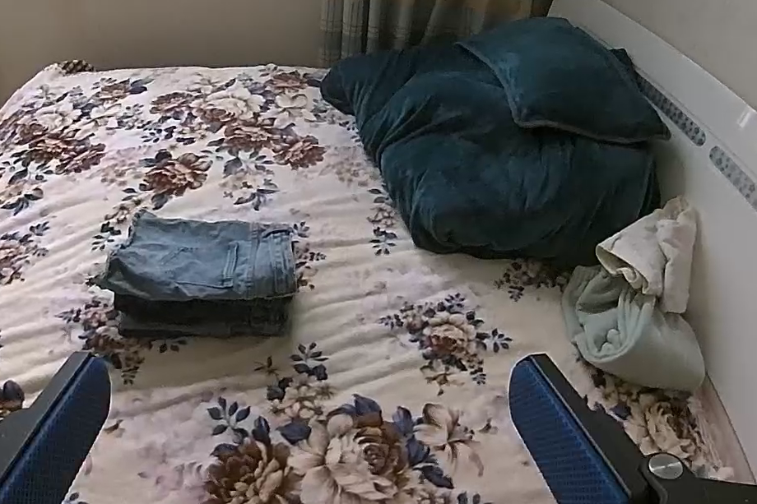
If an object sitting exactly at the photo's centre swapped places with the dark garment at [181, 278], which way would the dark garment at [181, 278] move, left or right? right
If the arm reached for the image centre instead of the dark garment at [181, 278], which way would it be off from the dark garment at [181, 278], left or right? right
